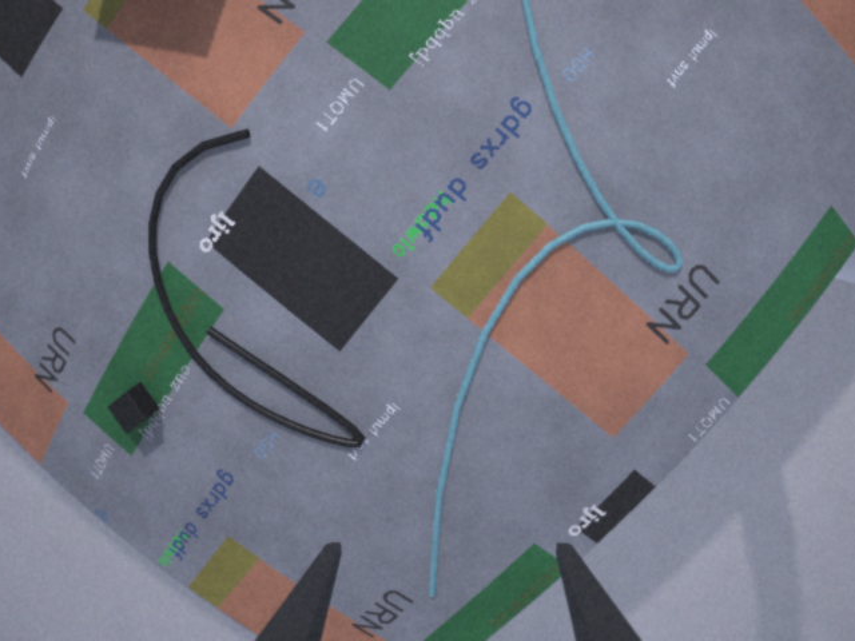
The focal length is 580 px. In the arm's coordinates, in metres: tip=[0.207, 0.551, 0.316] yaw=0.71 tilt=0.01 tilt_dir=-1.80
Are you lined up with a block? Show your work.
Block: pixel (132, 407)
Where the gripper would land: (453, 321)
Gap right in the image ≈ -0.244 m
Gap up in the image ≈ -0.062 m
Image right, in the arm's axes = (cos(yaw), sin(yaw)) = (cos(0.71), sin(0.71)) = (0.758, 0.652)
Image up, in the arm's axes = (-sin(yaw), cos(yaw)) = (-0.652, 0.758)
Move = gap right * image right + gap up * image up = -0.244 * (0.758, 0.652) + (-0.062) * (-0.652, 0.758) = (-0.145, -0.206) m
Goal = tip + move = (0.207, 0.551) + (-0.145, -0.206) = (0.062, 0.345) m
Distance to move = sqrt((-0.145)^2 + (-0.206)^2) = 0.252 m
Lined up (within 0.02 m)? 0.252 >= 0.02, so no
